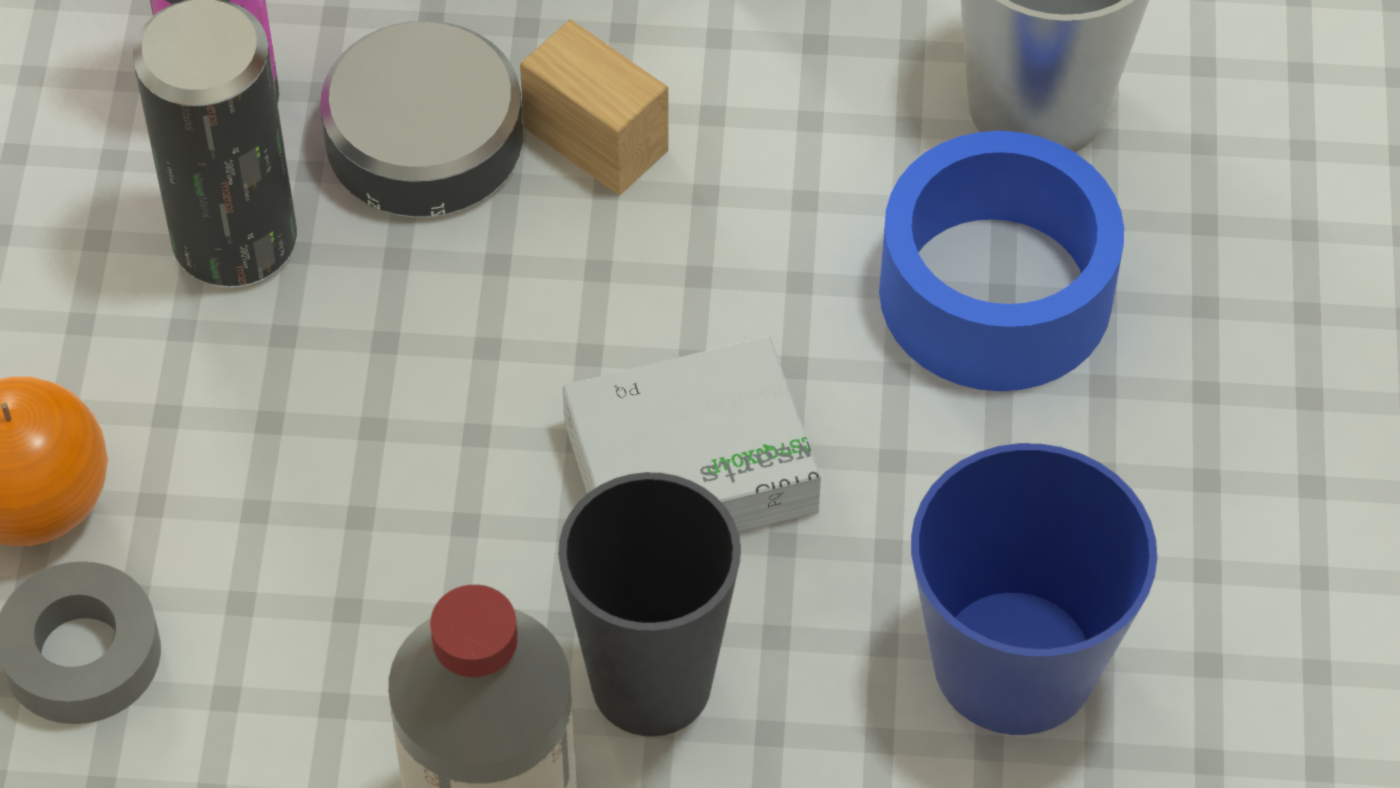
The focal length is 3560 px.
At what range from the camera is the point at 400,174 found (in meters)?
1.486

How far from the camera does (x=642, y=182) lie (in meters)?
1.524

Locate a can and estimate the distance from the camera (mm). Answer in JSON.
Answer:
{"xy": [422, 118], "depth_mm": 1499}

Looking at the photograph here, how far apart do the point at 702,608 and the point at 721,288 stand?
23.6 centimetres

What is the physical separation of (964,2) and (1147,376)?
17.2cm

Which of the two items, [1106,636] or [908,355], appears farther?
[908,355]

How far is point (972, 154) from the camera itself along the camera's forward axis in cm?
147.4

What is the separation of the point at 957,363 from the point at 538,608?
7.91 inches

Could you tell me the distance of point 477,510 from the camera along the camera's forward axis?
4.710 feet

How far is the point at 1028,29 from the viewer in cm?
144.2

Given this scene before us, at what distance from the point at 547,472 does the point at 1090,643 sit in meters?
0.257

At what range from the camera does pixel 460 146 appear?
1.491 metres

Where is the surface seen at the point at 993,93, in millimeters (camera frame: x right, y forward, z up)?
(124, 1499, 127)

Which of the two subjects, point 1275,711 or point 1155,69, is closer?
point 1275,711

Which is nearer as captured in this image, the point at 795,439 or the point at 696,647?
the point at 696,647

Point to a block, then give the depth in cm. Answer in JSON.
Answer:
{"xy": [595, 106], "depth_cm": 148.8}

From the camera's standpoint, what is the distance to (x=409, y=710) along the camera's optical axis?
126.2 cm

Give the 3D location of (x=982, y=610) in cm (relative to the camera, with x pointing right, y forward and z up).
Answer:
(11.2, 140.7, -8.6)

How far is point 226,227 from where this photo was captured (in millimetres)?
1453
